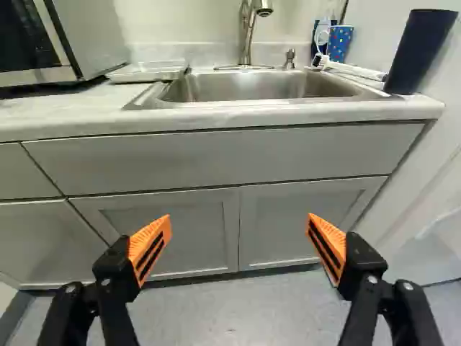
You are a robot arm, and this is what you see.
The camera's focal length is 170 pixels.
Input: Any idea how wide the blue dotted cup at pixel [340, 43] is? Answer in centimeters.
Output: 8.2 cm
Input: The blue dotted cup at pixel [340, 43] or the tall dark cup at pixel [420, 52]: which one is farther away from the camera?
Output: the blue dotted cup
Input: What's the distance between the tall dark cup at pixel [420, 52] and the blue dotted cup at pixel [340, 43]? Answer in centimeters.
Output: 37.2 cm
